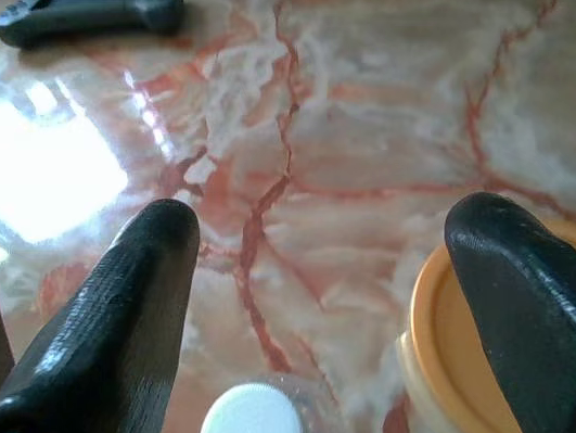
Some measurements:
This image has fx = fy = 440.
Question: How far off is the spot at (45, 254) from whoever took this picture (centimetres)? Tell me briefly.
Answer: Around 32.2 cm.

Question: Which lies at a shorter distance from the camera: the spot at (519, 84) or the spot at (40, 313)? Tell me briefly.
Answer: The spot at (40, 313) is closer to the camera.

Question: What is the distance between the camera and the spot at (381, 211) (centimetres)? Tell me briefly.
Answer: I'd estimate 31.4 cm.

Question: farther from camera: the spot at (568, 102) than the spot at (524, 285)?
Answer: Yes

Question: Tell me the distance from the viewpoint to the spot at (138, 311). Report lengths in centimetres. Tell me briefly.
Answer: Around 6.6 cm.

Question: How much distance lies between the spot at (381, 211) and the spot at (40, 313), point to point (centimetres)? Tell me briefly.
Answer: Close to 24.1 cm.

